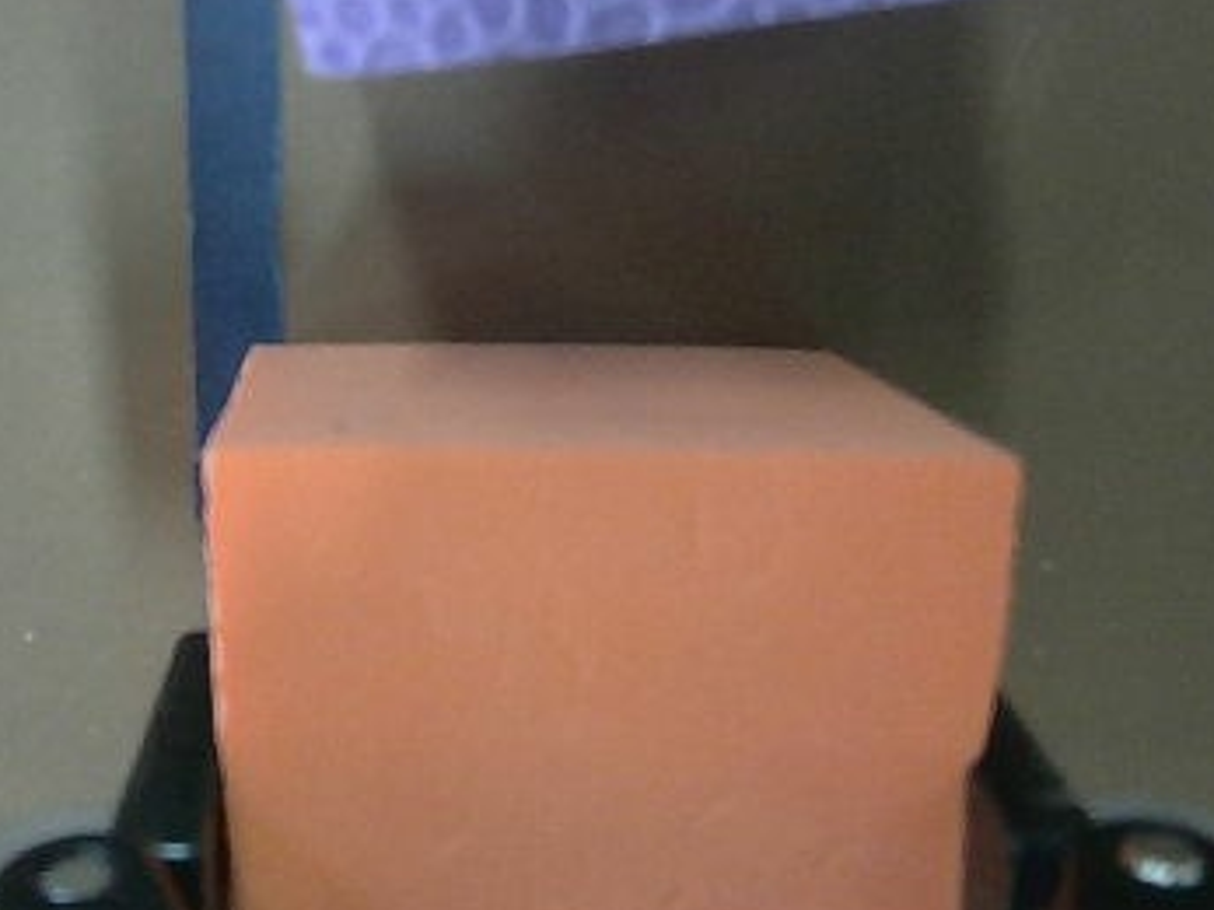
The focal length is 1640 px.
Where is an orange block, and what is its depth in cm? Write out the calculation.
Location: (607, 642)
Endpoints: (222, 752), (974, 752)
Span in the image = 974 - 222 = 752 px
Real span ≈ 5.9 cm
Depth = focal length · real span / span in the image = 1640 · 5.9 / 752 = 12.9 cm
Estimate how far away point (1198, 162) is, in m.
0.175
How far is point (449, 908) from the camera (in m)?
0.129
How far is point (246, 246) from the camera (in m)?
0.178
